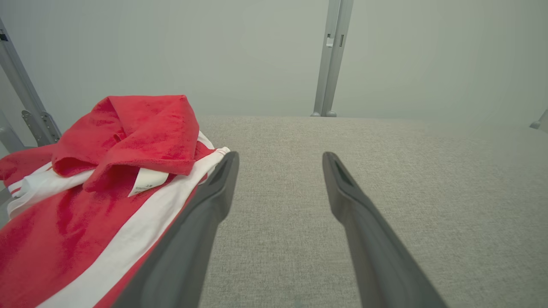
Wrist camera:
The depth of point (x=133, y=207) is 197 mm.
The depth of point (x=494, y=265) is 188 mm.
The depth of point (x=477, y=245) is 204 mm.
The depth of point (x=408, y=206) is 241 mm.
